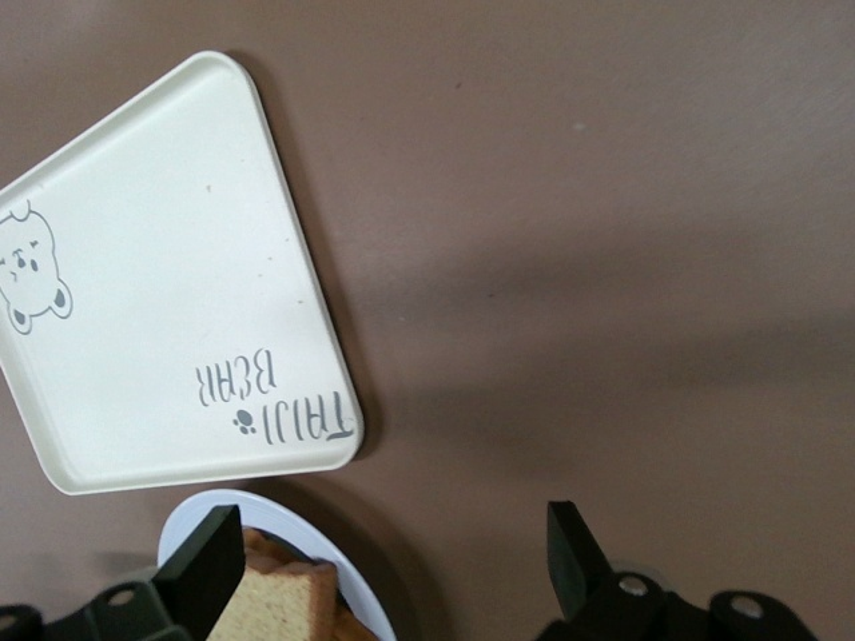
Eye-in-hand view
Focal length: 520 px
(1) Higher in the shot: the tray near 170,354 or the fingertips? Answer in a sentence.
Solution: In the shot, the tray near 170,354 appears higher than the fingertips.
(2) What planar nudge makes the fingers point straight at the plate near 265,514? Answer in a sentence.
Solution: Move 9.7 cm to the left and 8.7 cm down to align with the plate near 265,514.
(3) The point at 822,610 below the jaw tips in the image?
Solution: Yes.
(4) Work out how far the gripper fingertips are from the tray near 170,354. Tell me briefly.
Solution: 29.3 cm, roughly.
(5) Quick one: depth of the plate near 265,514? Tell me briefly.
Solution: About 33.9 cm.
